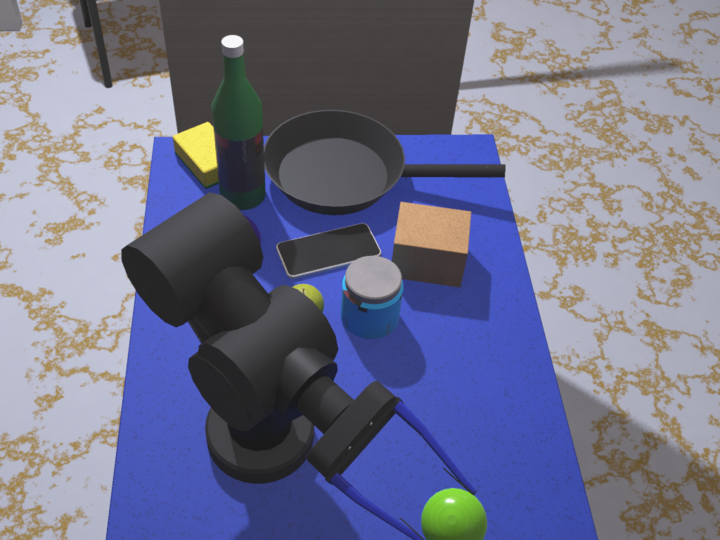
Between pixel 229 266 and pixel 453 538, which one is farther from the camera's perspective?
pixel 229 266

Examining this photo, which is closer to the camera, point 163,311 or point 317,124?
point 163,311

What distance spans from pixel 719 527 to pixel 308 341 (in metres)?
1.55

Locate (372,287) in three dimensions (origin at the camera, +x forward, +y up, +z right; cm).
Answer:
(121.6, -2.4, 1.7)

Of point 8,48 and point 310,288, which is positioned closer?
point 310,288

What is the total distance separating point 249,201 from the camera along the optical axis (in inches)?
55.98

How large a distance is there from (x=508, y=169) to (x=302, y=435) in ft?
6.28

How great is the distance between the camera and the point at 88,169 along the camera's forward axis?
2.77 meters

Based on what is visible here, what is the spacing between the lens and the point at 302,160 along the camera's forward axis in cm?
151.2

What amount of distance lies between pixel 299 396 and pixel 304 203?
0.52 m

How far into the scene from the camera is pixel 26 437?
214.7 centimetres

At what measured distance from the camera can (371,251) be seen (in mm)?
1378

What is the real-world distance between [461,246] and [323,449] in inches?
18.97

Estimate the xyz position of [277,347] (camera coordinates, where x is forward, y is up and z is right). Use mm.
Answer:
(942, -84, -89)

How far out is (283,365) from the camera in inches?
37.05

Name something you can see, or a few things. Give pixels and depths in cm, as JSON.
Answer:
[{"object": "jar", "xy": [371, 297], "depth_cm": 120.4}, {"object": "sponge", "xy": [198, 153], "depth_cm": 145.8}]

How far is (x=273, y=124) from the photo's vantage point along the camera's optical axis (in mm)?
1976

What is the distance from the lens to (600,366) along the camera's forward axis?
2.38 metres
